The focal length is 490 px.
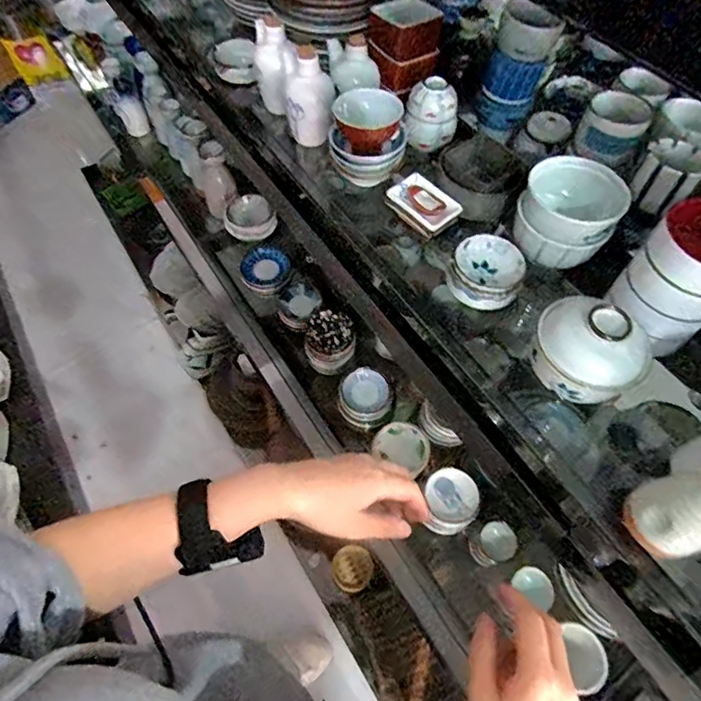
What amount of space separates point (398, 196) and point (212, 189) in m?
0.593

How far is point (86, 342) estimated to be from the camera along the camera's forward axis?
163.5 cm

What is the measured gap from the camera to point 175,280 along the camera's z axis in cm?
153.8

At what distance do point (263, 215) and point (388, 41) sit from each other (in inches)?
18.47

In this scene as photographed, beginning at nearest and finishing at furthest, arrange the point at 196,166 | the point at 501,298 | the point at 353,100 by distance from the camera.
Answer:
the point at 501,298, the point at 353,100, the point at 196,166

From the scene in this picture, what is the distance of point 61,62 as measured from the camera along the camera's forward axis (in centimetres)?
218.6

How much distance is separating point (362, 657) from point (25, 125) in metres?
2.631

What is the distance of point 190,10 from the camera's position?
118.7cm

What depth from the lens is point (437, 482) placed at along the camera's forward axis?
74.3 cm

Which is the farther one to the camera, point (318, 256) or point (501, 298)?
point (318, 256)

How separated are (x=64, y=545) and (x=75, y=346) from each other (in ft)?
4.690

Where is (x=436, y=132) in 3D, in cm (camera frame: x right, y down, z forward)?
(12.0, -30.3, 67.7)

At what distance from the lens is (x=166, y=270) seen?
154.8cm

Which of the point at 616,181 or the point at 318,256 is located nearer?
the point at 616,181

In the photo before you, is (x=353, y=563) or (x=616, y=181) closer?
(x=616, y=181)

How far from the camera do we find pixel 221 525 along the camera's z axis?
368mm

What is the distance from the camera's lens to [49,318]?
1648mm

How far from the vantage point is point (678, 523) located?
15.19 inches

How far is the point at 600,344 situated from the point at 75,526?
0.460m

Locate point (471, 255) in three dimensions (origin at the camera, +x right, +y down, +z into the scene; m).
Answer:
(0.143, -0.113, 0.576)

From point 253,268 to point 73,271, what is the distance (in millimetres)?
1114

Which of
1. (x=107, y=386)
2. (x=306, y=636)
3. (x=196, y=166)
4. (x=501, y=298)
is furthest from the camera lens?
(x=107, y=386)

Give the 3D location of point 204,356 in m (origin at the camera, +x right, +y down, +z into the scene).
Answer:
(-0.418, 0.016, 1.388)
